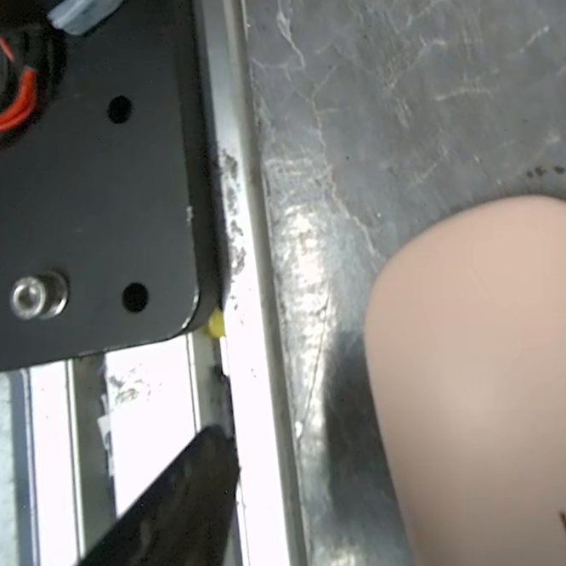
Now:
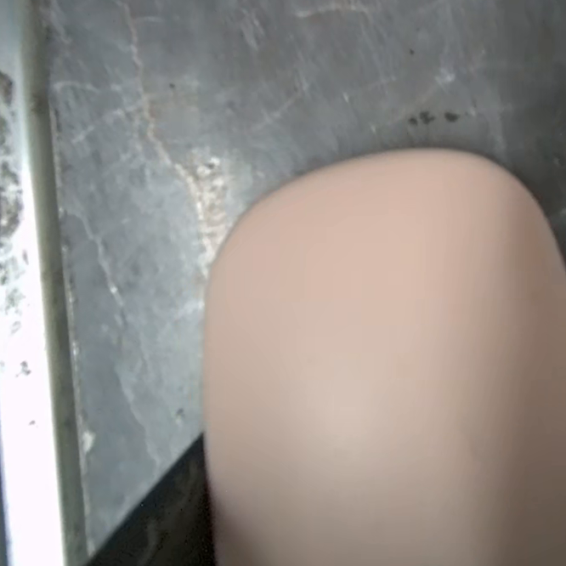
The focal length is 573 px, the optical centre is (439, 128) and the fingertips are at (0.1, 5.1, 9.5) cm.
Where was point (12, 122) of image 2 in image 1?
[237, 191]
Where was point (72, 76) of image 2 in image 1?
[277, 155]
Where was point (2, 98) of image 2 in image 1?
[230, 174]
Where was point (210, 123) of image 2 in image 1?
[376, 184]
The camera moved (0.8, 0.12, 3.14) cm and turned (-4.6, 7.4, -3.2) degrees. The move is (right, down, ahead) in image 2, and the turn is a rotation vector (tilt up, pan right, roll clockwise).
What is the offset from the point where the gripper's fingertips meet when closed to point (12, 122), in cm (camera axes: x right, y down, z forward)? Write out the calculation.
In image 1: (237, 191)
Lens distortion: small
Corrected for the turn = (237, 191) rotated by (4.6, -7.4, 3.2) degrees = (148, 133)
Shift in x = 148 - 12 = 136 px
Pixels from centre = 148 - 439 = -291 px
Depth = (focal length · move right - pixels from centre · move ahead) / shift = (573 · 0.8 - (-291) · 3.14) / 136 = (458.4 - (-913.74)) / 136 = 1372.14 / 136 = 10.1 cm
Right of the camera = (x - centre x) · depth / focal length = (12 - 439) · 10.1 / 573 = -7.5 cm
Down from the camera = (y - centre y) · depth / focal length = (122 - 128) · 10.1 / 573 = -0.1 cm
Offset = (right, down, depth) - fingertips = (-7.5, -0.1, 10.1) - (0.1, 5.1, 9.5) = (-7.6, -5.2, 0.6) cm
Would the fingertips close on that exact spot? no
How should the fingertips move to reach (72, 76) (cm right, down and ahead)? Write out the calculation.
In image 1: (277, 155)
Lens distortion: small
Corrected for the turn = (277, 155) rotated by (4.6, -7.4, 3.2) degrees = (194, 97)
Shift in x = 194 - 72 = 122 px
Pixels from centre = 194 - 439 = -245 px
Depth = (focal length · move right - pixels from centre · move ahead) / shift = (573 · 0.8 - (-245) · 3.14) / 122 = (458.4 - (-769.3)) / 122 = 1227.7 / 122 = 10.1 cm
Right of the camera = (x - centre x) · depth / focal length = (72 - 439) · 10.1 / 573 = -6.5 cm
Down from the camera = (y - centre y) · depth / focal length = (76 - 128) · 10.1 / 573 = -0.9 cm
Offset = (right, down, depth) - fingertips = (-6.5, -0.9, 10.1) - (0.1, 5.1, 9.5) = (-6.6, -6.0, 0.6) cm
Would the fingertips close on that exact spot? no
